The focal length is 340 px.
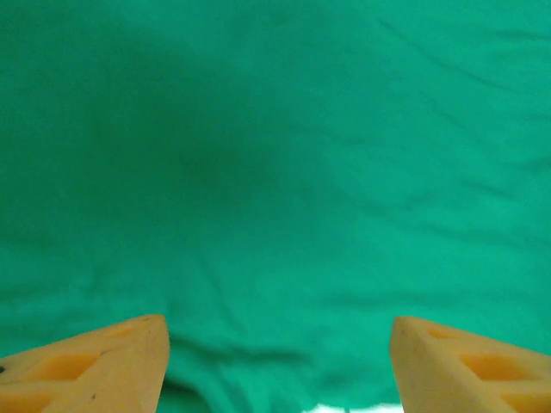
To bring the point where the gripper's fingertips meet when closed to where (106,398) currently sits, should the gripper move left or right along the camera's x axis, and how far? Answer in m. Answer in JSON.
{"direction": "left", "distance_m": 0.032}

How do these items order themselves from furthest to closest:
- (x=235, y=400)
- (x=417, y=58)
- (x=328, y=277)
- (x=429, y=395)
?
(x=417, y=58) → (x=328, y=277) → (x=235, y=400) → (x=429, y=395)

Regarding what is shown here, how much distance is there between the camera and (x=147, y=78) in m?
0.18

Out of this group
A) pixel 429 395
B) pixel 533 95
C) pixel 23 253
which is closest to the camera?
pixel 429 395

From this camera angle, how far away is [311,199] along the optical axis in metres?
0.20

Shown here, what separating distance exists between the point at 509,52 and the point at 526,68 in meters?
0.02

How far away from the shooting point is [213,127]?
0.609ft

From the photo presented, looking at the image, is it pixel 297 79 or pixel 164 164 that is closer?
pixel 164 164

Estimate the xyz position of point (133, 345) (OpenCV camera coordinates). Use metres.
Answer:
(-0.030, 0.030, 0.073)

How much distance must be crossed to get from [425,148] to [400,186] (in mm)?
36

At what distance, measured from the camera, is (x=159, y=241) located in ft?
0.56

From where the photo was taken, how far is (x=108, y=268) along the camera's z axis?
0.526 feet

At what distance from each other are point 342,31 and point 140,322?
21.1cm

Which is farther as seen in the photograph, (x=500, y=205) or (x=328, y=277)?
(x=500, y=205)

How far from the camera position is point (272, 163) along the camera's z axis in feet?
0.64

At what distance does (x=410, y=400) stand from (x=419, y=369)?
0.01 meters

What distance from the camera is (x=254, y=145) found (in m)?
0.19

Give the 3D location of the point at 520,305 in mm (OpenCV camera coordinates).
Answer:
(184, 72, 251)

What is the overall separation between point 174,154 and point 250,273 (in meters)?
0.07

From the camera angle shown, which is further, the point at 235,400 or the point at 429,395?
the point at 235,400

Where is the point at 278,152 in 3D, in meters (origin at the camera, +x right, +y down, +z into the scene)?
(0.003, -0.032, 0.195)

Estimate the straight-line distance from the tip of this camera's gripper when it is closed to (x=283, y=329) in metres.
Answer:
0.10

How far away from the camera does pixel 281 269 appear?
0.19 metres

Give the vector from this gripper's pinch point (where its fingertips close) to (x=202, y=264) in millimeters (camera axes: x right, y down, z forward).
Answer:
(-38, -5, 81)

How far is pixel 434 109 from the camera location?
239mm

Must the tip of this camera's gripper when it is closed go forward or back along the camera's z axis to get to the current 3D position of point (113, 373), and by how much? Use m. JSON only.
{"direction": "back", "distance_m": 0.029}

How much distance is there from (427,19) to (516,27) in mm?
92
